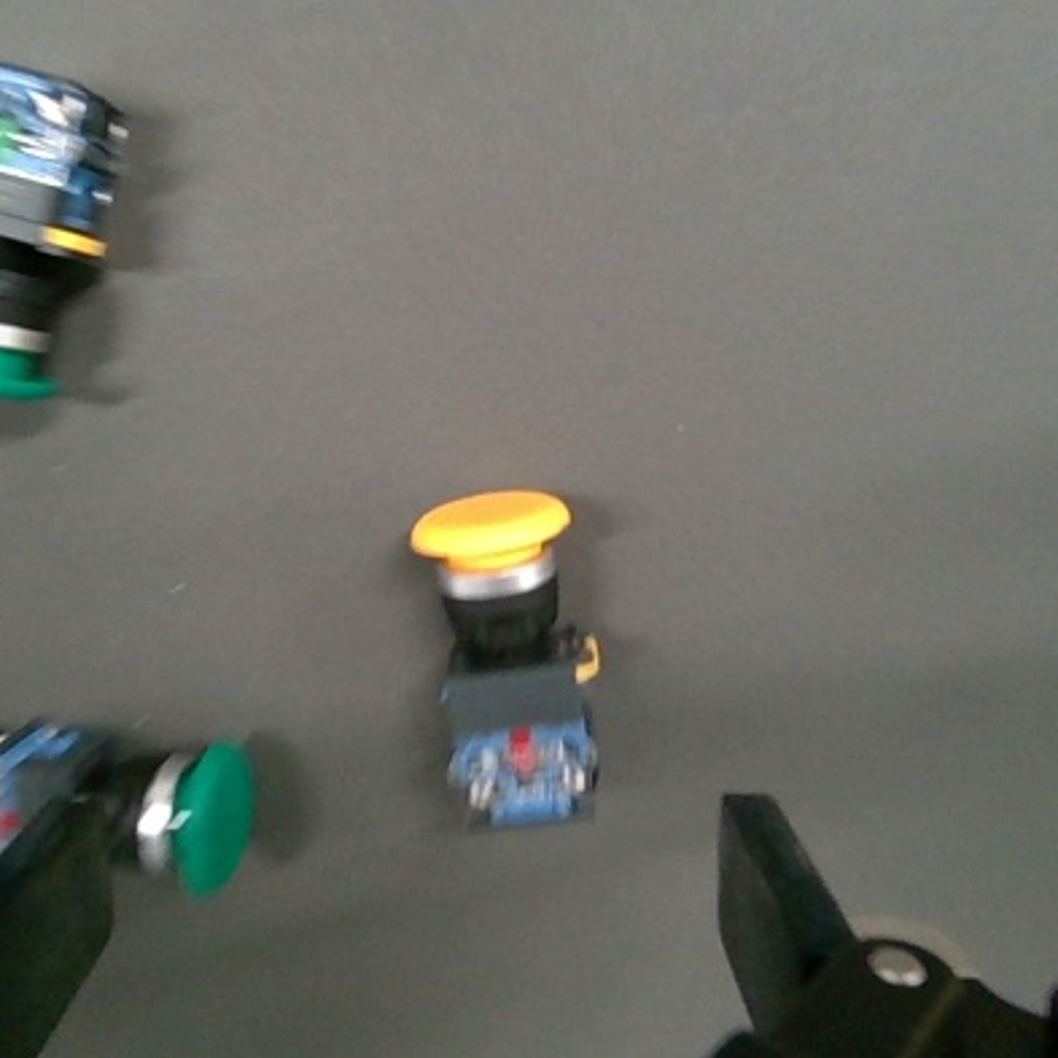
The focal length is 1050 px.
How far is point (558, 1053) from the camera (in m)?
0.30
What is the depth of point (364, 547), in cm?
28.2
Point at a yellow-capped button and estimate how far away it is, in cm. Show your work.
Position in the image: (494, 529)
Endpoints: (414, 547), (570, 516)
Size in pixels = sqrt((570 - 414)**2 + (547 - 516)**2) = 159 px
Physical size ~ 3.8 cm
Distance = focal length * physical size / size in pixels = 1050 * 3.8 / 159 = 25.1 cm
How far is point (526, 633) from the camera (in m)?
0.26
